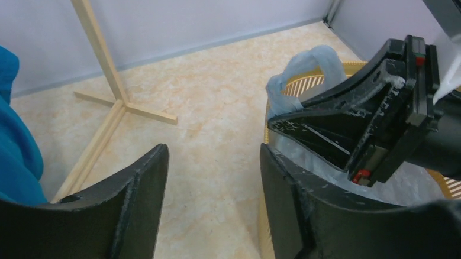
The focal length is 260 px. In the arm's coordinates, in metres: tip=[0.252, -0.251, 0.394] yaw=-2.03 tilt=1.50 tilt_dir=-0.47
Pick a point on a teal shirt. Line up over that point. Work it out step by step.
Teal shirt: at (0, 154)
Going straight down, the gripper lands at: (206, 253)
Error right in the image ≈ -0.270 m
Error up in the image ≈ 0.083 m
Image right, in the arm's axes = (cos(yaw), sin(yaw)) = (cos(-2.03), sin(-2.03)) = (-0.443, -0.896)
Image up, in the arm's axes = (-sin(yaw), cos(yaw)) = (0.896, -0.443)
Move = error right × image right + error up × image up = -0.270 × (-0.443, -0.896) + 0.083 × (0.896, -0.443) = (0.194, 0.205) m
Goal = tip + move = (0.252, -0.251) + (0.194, 0.205) = (0.446, -0.046) m
Distance to move = √(0.194² + 0.205²) = 0.282 m
Lined up already (within 0.02 m)? 0.282 ≥ 0.02, so no
